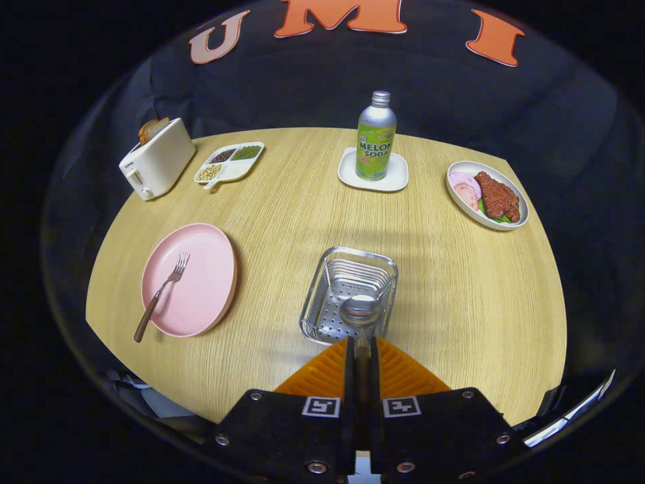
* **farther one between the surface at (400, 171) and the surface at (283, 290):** surface at (400, 171)
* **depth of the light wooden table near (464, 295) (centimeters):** 25.9
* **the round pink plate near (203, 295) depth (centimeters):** 29.8
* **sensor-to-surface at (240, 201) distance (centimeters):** 40.9
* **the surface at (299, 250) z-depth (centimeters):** 33.3
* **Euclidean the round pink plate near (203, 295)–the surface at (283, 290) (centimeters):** 13.4
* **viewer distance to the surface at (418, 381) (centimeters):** 7.5
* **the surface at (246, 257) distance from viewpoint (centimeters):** 33.6
